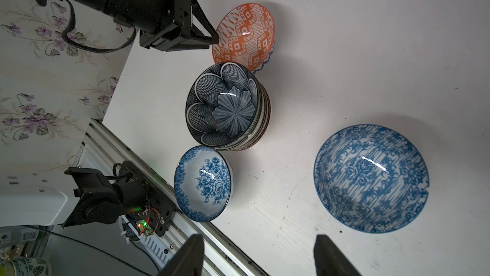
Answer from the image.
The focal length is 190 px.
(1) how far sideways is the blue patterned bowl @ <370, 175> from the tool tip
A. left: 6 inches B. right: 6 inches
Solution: B
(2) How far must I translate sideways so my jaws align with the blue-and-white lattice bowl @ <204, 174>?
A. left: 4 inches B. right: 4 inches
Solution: A
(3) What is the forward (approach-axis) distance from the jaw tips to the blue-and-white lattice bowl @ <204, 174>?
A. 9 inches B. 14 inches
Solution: A
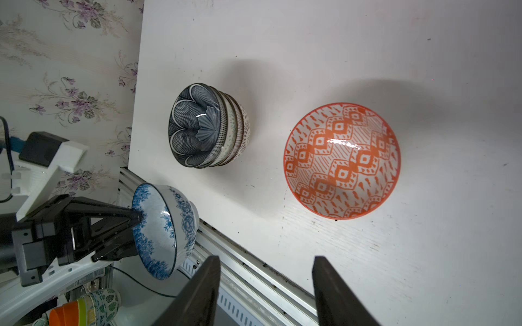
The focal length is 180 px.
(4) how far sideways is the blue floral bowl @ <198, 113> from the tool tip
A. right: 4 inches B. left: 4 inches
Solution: B
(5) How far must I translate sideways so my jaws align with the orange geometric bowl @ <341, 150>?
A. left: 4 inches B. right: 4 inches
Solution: B
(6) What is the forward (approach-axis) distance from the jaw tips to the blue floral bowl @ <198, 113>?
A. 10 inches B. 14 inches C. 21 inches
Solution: A
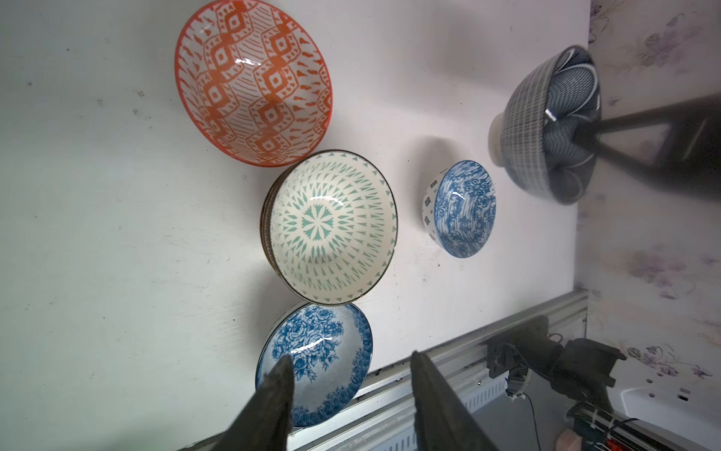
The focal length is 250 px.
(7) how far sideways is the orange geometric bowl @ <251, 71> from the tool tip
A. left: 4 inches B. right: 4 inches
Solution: A
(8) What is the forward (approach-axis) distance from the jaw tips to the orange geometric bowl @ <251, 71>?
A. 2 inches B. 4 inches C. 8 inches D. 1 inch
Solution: C
